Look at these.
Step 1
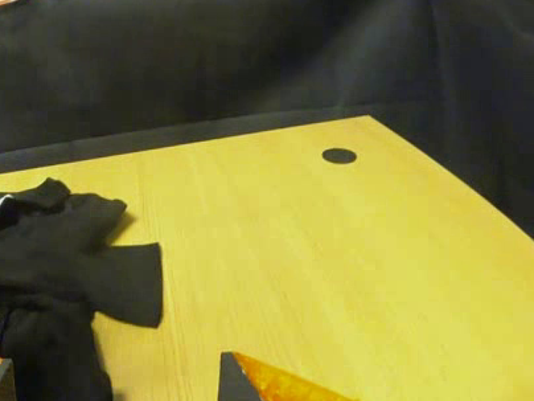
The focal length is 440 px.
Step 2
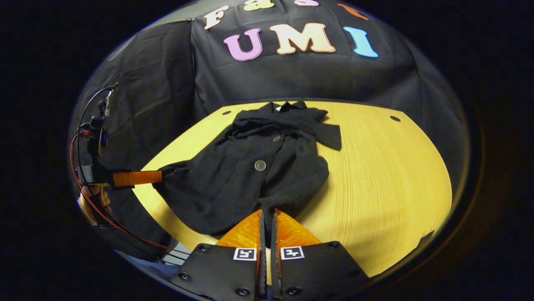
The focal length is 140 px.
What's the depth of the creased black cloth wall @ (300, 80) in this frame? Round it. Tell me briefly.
About 68 cm from the camera.
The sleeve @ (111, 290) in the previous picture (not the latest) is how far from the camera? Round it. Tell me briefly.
Roughly 36 cm from the viewpoint.
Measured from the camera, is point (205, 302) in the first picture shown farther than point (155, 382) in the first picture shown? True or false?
True
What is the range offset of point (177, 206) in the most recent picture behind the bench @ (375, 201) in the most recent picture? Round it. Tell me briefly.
4 cm behind.
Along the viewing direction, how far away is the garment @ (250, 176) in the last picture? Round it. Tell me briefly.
25 cm or so.
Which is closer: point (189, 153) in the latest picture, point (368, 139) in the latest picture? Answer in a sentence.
Point (368, 139) in the latest picture is nearer.
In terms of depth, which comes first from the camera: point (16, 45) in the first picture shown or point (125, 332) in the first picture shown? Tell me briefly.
Looks like point (125, 332) in the first picture shown.
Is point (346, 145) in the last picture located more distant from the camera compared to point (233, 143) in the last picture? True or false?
False
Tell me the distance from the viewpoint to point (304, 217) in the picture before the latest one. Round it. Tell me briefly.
Maybe 51 cm.
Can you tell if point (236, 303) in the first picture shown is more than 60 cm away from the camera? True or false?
False
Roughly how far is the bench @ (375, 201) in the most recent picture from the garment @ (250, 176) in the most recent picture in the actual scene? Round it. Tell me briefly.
Around 23 cm, point to point.
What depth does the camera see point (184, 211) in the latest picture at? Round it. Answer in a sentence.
It's 21 cm away.
